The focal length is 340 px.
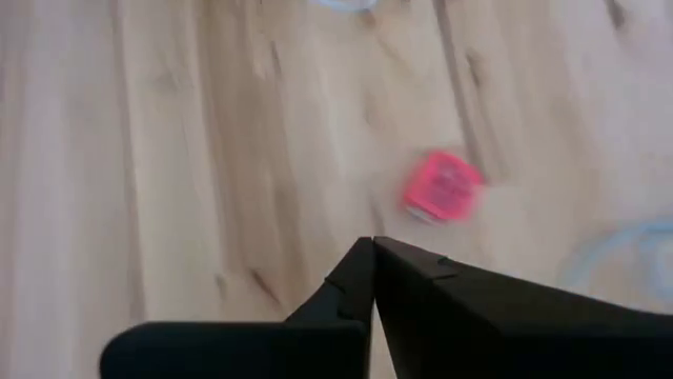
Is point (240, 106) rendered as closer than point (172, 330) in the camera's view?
No

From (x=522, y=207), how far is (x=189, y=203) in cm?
21.9

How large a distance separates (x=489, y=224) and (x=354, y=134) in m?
0.11

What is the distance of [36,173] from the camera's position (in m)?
0.21

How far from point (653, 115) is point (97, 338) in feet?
1.33

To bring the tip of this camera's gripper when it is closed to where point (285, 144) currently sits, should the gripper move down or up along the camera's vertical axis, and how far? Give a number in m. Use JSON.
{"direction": "up", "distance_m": 0.049}

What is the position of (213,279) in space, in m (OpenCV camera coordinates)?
(-0.075, 0.053, 0.205)

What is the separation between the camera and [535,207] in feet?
0.76

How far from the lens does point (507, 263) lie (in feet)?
0.73

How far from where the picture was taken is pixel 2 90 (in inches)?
8.63

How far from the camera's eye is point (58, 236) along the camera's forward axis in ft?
0.67

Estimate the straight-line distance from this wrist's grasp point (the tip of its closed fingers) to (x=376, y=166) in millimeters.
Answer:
126

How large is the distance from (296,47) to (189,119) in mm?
88

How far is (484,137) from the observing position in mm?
239

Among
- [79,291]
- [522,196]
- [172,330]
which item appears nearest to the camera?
[172,330]

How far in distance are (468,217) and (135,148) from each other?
22.2cm

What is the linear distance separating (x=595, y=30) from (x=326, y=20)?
0.684ft

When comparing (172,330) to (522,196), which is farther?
(522,196)

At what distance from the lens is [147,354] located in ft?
0.12

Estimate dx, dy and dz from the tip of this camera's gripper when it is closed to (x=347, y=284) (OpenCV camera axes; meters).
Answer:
(-0.009, 0.001, -0.038)

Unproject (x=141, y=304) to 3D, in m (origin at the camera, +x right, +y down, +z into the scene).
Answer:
(-0.116, 0.067, 0.199)

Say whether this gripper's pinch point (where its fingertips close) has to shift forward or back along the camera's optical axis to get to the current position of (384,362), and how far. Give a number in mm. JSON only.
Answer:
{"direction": "forward", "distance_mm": 93}

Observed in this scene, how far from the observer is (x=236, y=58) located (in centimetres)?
23.5

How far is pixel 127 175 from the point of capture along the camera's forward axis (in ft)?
0.70

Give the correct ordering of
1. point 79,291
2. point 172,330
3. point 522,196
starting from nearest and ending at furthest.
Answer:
point 172,330, point 79,291, point 522,196

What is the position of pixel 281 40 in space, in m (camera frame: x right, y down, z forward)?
(-0.040, -0.106, 0.240)
